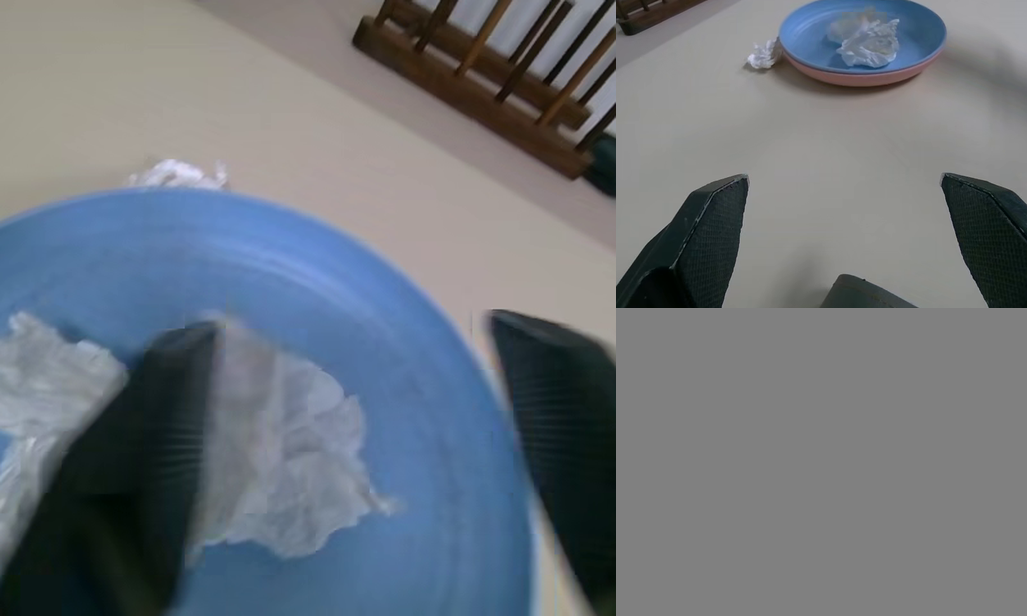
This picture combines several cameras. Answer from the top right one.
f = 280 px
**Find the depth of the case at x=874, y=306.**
approximately 4.7 in

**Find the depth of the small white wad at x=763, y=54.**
approximately 13.3 in

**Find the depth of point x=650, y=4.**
approximately 18.9 in

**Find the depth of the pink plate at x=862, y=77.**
approximately 10.5 in

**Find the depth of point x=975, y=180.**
approximately 3.5 in

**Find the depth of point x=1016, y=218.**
approximately 2.6 in

